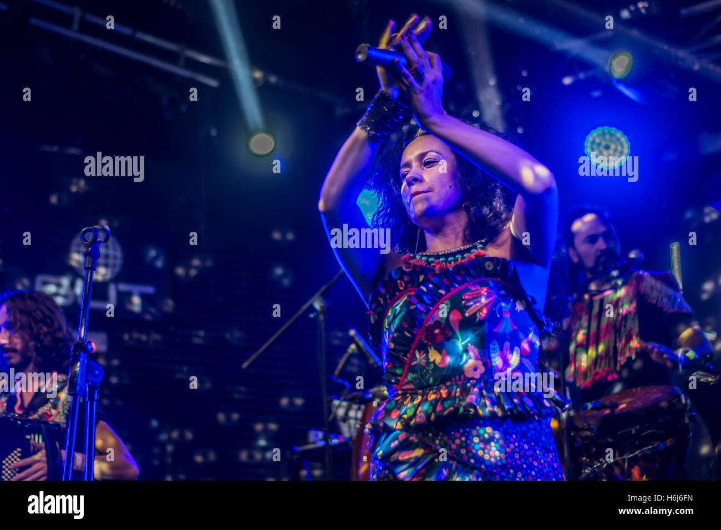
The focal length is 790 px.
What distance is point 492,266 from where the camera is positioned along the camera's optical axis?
72.0 inches

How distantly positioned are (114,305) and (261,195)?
163cm

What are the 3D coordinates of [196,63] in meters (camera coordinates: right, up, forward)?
(-1.33, 1.63, 6.42)

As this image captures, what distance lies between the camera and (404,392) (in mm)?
1795

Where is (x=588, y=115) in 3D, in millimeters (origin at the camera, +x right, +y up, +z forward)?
(1769, 1163, 6145)

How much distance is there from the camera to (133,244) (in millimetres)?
6516

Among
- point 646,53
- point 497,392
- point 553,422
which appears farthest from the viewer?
point 646,53

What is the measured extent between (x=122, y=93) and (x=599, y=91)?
3730 mm

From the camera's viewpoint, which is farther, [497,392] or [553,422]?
[553,422]

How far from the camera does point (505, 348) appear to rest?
1749mm

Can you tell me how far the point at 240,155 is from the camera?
6.96 metres

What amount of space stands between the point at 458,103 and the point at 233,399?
3.07m

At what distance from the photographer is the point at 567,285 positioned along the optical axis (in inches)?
84.7

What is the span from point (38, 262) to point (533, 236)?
5.23 metres

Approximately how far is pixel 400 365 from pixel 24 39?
5013mm

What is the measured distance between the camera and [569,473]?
417 centimetres

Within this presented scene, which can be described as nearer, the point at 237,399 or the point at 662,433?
the point at 662,433

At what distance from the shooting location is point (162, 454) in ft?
20.7

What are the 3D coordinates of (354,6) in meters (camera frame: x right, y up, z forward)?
(-0.04, 1.90, 5.82)

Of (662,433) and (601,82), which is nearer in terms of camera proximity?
(662,433)

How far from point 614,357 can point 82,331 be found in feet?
10.9

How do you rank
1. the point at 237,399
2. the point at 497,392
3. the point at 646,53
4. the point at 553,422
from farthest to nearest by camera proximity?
the point at 237,399 → the point at 646,53 → the point at 553,422 → the point at 497,392

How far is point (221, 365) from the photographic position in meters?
6.67
